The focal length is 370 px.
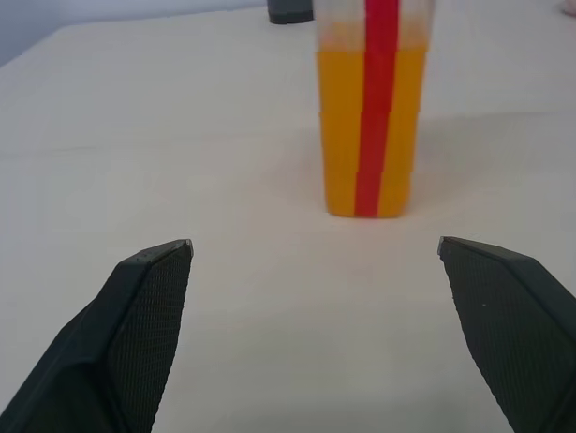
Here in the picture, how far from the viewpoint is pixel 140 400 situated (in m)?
0.067

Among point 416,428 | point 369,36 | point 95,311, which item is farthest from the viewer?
point 369,36

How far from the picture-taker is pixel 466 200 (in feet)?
0.590

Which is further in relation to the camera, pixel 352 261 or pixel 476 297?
pixel 352 261

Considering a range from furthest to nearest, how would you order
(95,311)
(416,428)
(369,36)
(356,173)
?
(356,173), (369,36), (416,428), (95,311)

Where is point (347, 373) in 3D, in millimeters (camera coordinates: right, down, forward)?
(19, 51, 117)

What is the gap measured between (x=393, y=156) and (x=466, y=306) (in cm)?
8.7

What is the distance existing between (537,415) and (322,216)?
12.6 cm

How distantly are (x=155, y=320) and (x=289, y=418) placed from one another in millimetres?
57

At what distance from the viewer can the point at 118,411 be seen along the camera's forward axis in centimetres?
6.1

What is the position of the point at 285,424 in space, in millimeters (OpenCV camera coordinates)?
(-1, 60, 104)

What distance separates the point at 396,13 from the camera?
0.424ft

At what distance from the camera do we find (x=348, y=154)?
0.162 meters

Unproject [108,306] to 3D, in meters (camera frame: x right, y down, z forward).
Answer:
(-0.032, 0.016, 0.065)

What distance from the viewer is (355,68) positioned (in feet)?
0.461

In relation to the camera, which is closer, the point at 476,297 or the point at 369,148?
the point at 476,297

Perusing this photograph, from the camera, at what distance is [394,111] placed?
0.487 feet

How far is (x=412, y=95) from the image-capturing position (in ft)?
0.475

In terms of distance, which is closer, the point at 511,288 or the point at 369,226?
the point at 511,288

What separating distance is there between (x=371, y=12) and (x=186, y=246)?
0.103 metres

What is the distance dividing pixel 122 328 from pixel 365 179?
0.128 meters

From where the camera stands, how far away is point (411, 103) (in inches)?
5.77

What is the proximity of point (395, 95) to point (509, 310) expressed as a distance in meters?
0.099
